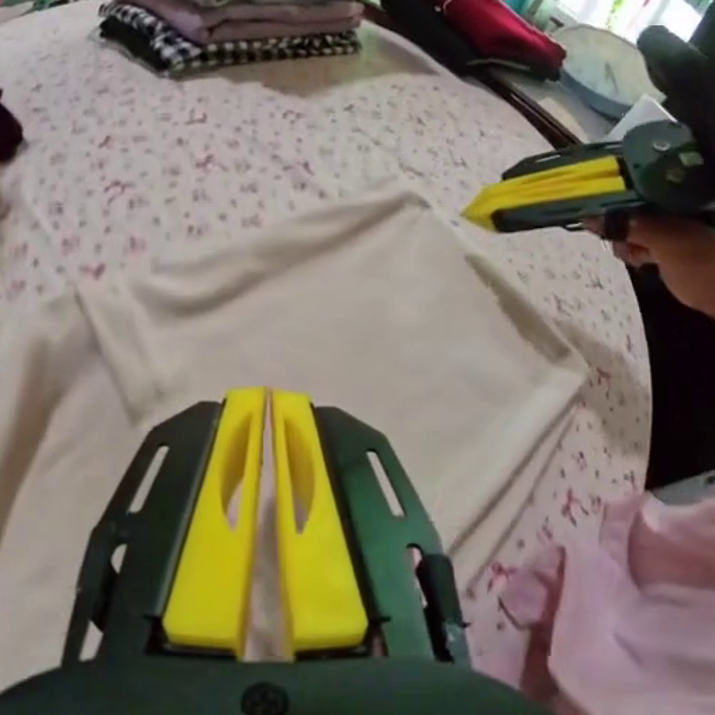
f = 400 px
> Checking: how far is pixel [235, 249] from pixel [472, 601], in inches?
12.8 in
> which is deeper pixel [155, 163] or pixel [168, 401]
pixel [155, 163]
> How far does the camera sit from pixel [35, 80], in inches?
14.7 in
> Need depth of pixel [235, 249] from the camera. Use inches.
12.3 in
